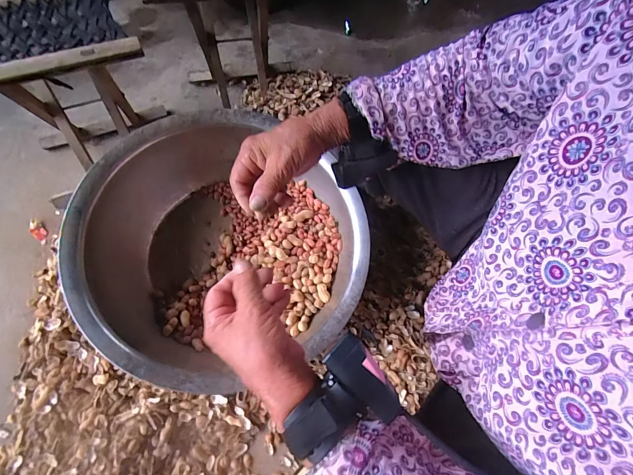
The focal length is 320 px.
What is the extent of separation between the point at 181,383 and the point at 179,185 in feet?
1.25

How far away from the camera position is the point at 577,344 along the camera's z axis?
8.18 inches

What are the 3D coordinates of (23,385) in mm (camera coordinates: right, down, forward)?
(-537, 272, 595)

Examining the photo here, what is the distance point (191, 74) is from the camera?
95.4cm

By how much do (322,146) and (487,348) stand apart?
25.5cm

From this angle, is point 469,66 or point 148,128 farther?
point 148,128

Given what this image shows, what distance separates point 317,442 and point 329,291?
0.36m

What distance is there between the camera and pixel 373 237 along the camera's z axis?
73.7 centimetres

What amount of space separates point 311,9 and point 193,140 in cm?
89.6

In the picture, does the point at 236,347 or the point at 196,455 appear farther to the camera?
the point at 196,455

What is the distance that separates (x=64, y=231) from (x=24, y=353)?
0.35 m

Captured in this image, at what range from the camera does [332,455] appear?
219 mm

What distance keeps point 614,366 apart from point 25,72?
783 mm

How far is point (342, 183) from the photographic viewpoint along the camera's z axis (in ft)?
1.20

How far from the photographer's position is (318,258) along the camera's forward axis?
593 mm

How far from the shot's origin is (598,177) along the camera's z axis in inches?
8.62

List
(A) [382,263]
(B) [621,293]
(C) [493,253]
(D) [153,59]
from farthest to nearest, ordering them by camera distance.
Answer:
(D) [153,59] > (A) [382,263] > (C) [493,253] > (B) [621,293]

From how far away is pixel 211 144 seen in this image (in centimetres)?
60.9

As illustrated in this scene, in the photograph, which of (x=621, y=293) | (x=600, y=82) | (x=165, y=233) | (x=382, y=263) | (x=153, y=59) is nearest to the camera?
(x=621, y=293)

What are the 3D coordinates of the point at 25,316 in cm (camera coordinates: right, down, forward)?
(-59.6, 16.2, 66.3)

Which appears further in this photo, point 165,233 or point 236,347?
point 165,233

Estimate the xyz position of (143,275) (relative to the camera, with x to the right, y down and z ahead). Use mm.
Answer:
(-320, 71, 601)

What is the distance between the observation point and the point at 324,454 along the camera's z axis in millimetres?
220
